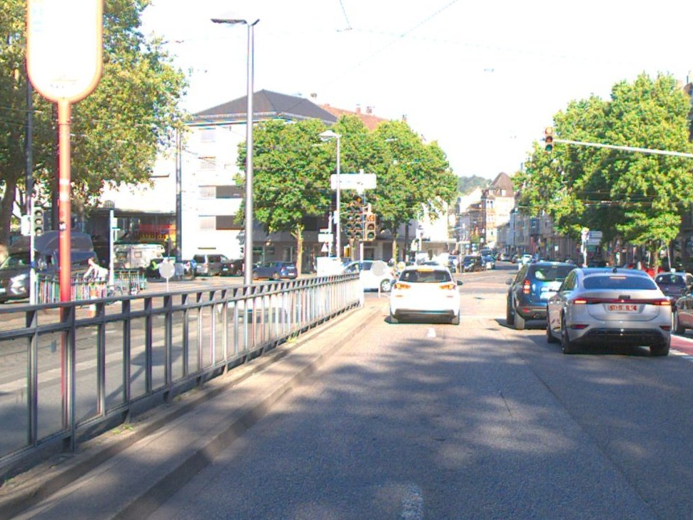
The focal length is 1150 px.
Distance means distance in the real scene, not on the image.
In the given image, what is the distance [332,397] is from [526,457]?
432 centimetres

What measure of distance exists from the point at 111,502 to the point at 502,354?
13.3 metres

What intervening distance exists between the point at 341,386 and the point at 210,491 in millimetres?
6619

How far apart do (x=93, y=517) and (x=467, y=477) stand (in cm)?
295

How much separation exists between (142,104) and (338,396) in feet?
183

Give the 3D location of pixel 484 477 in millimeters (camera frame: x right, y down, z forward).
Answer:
(1008, 1518, 8381)

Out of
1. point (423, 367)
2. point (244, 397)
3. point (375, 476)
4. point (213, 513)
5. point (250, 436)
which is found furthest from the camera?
point (423, 367)

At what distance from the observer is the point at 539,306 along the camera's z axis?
26954mm

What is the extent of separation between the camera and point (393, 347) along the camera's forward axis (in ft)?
69.0

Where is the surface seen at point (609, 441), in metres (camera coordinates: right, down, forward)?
(2.34, 1.54, 10.11)

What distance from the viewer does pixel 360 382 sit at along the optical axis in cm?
1501

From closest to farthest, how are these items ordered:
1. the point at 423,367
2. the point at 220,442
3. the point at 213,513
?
the point at 213,513 → the point at 220,442 → the point at 423,367

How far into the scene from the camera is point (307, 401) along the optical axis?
42.1 ft

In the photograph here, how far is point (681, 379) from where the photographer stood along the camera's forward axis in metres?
15.6

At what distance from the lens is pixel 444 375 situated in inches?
628

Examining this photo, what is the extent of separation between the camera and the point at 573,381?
1517 cm

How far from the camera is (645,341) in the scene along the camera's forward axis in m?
19.6

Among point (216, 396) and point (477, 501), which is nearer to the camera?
point (477, 501)

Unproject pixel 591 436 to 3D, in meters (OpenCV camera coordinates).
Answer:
(2.24, 1.55, 10.40)

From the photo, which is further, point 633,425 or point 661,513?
point 633,425

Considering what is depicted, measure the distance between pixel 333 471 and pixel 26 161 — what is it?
60.0 m

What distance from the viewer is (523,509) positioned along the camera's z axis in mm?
7335

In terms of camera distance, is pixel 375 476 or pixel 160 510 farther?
pixel 375 476
